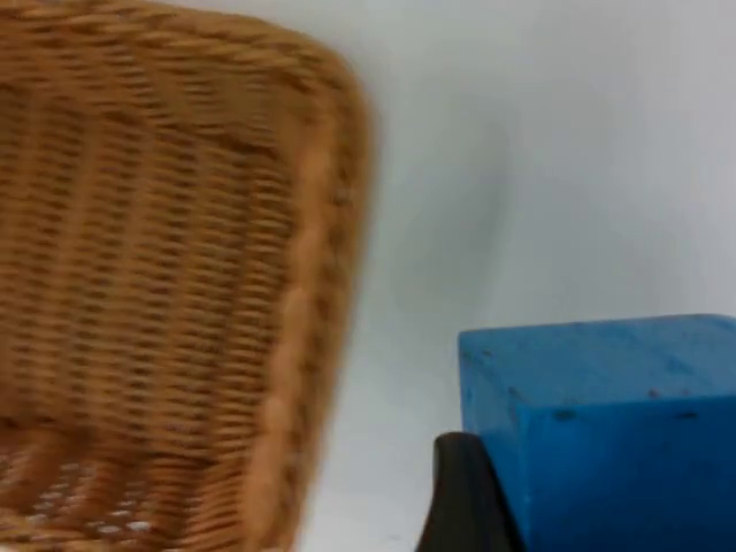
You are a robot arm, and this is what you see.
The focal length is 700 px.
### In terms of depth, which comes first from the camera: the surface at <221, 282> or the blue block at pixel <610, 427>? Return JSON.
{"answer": "blue block at pixel <610, 427>"}

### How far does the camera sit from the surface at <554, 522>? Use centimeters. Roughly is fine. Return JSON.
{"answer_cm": 8}

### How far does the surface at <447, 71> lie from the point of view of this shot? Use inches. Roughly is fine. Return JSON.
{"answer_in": 11}

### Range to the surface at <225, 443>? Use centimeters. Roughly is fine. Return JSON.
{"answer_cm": 28}

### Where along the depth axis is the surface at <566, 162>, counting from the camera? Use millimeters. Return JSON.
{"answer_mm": 288}

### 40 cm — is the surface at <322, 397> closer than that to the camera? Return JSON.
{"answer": true}

